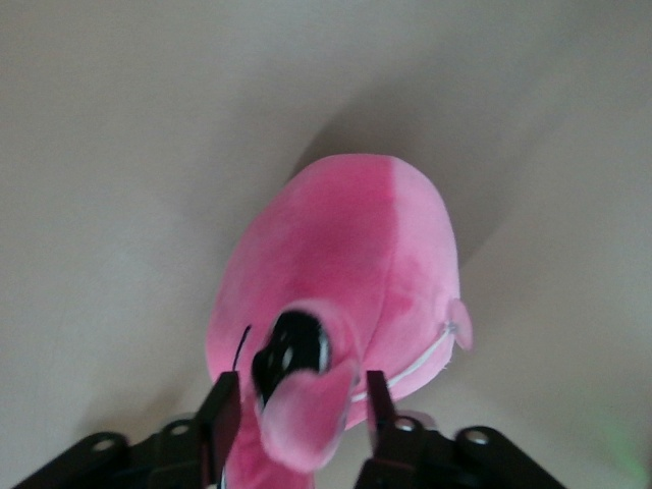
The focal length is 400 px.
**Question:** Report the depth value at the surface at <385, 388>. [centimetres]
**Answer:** The camera is 14.1 centimetres from the surface at <385, 388>.

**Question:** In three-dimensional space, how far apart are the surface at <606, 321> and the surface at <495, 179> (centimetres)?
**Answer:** My estimate is 17.9 centimetres.

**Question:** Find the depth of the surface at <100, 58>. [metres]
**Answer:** That's 0.248 metres.

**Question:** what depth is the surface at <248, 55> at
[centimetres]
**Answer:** Its depth is about 24.7 centimetres.

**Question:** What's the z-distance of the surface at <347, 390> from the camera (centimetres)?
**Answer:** Around 14.2 centimetres.

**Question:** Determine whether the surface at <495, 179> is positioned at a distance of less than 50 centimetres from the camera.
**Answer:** yep

